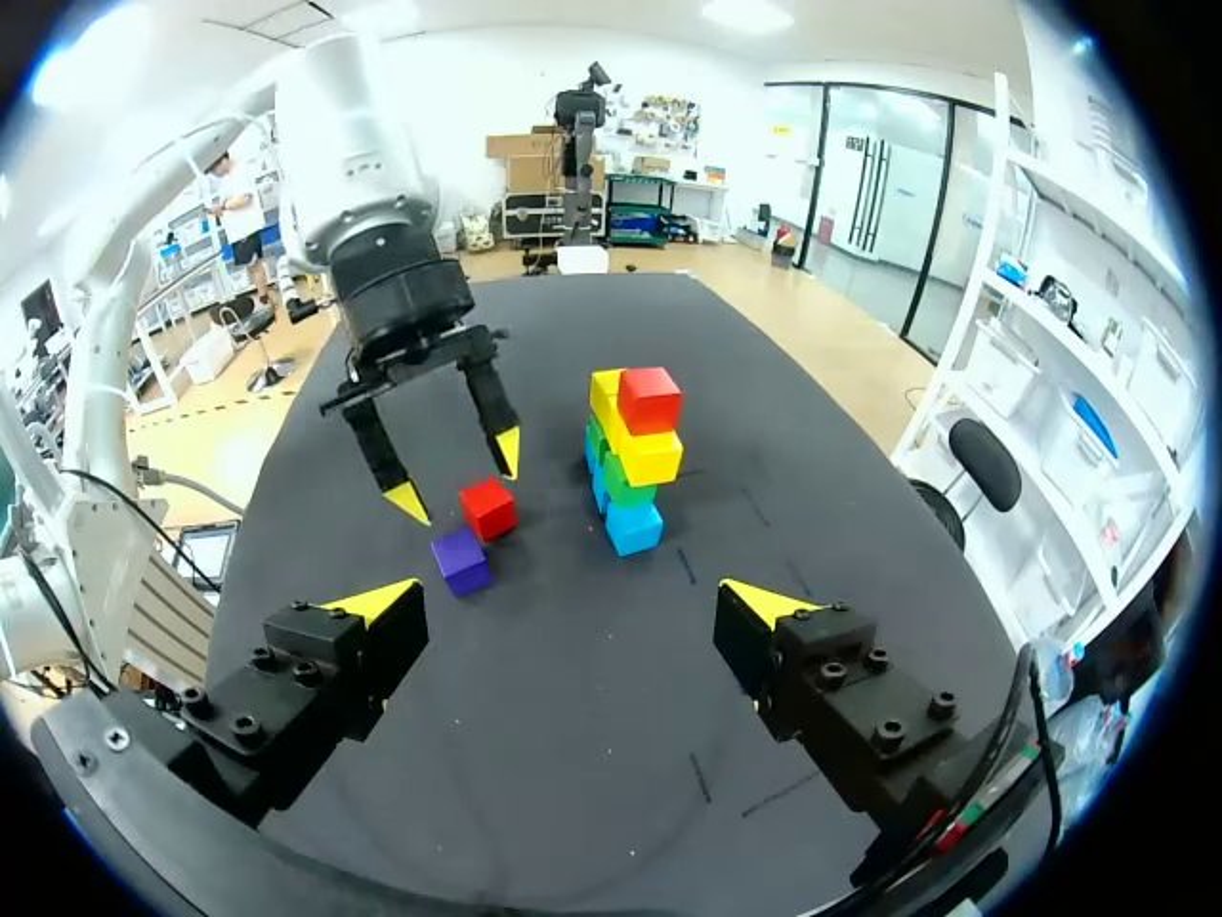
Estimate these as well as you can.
Please work out how wide the loose red cube at [489, 507] is. Reply in plain English.
=> Maybe 37 mm.
Between the loose red cube at [489, 507] and the purple cube at [459, 560], how far is it? Reply in plain English.
=> Close to 47 mm.
